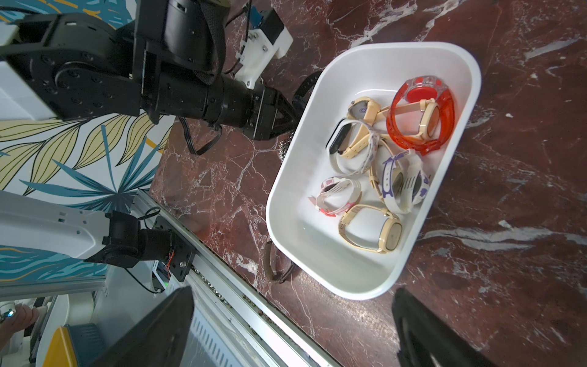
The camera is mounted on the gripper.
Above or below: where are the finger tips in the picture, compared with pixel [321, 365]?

above

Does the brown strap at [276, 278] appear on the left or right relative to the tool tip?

left

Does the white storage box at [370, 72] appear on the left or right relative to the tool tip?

right

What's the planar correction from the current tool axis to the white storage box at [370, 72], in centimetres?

10.1 to the right and 8.6 up

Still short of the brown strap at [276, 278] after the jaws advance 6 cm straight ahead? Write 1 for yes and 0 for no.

1

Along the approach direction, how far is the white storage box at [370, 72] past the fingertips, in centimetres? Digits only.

22.9

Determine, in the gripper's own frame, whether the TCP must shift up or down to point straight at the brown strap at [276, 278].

down

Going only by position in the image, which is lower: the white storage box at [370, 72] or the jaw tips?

the jaw tips

